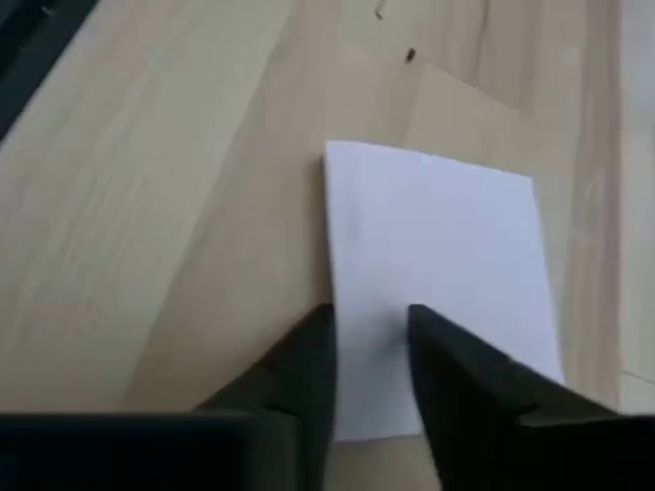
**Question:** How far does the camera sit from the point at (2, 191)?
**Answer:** 2.8 inches.

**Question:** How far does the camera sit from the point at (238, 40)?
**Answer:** 3.6 inches.

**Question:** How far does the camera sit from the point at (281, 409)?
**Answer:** 2.3 inches.

